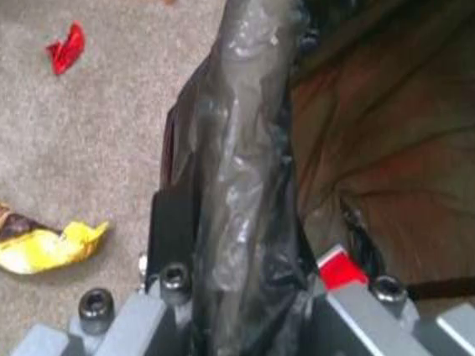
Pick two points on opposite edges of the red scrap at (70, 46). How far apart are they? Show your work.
Real span ~ 6.6 cm
Endpoints: (51, 64), (84, 34)
Span in pixels = sqrt((84 - 51)**2 + (64 - 34)**2) = 45 px
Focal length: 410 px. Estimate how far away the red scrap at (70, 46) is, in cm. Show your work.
Depth = focal length * real span / span in pixels = 410 * 6.6 / 45 = 60.1 cm
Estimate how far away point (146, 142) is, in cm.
54.3
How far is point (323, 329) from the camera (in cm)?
9.3
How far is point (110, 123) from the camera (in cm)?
56.9
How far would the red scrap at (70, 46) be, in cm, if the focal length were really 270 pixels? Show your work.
Depth = focal length * real span / span in pixels = 270 * 6.6 / 45 = 39.6 cm
